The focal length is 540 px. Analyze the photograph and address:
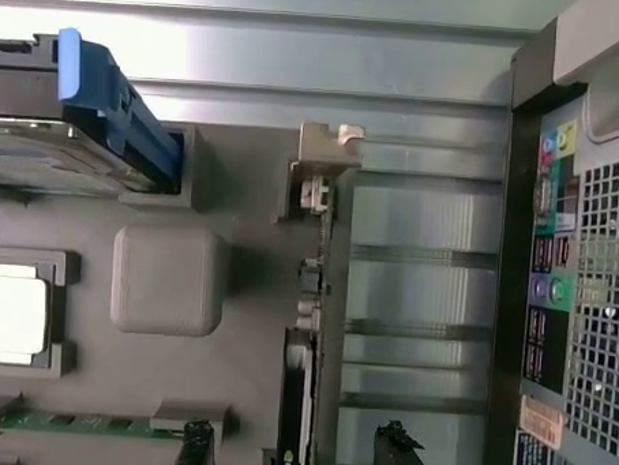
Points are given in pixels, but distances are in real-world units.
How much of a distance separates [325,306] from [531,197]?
137 millimetres

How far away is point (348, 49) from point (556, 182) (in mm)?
126

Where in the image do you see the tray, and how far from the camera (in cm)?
(246, 366), 27.9 cm

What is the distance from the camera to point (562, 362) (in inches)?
9.52

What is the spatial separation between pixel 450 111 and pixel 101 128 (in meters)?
0.205

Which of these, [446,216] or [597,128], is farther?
[446,216]

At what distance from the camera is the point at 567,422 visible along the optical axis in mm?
233

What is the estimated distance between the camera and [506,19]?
0.991ft

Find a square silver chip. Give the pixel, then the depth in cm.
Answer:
(6, 312), 25.6 cm

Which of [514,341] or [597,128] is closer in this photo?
[597,128]

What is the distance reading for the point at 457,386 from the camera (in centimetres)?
29.2

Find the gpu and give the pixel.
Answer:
(302,352)

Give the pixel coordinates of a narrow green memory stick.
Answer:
(68, 419)

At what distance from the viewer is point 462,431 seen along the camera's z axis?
0.290 meters

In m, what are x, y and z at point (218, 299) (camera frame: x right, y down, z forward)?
(-0.025, 0.018, 0.145)

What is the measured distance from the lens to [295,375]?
20.5cm

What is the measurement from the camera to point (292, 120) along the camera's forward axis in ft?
0.962

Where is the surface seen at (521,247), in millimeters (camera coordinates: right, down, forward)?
(107, 8, 279)

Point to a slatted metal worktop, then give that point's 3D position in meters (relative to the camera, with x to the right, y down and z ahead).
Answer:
(246,25), at (-0.034, -0.110, 0.294)

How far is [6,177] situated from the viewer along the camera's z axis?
0.733 ft

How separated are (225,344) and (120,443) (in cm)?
7.7

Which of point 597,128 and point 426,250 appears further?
point 426,250
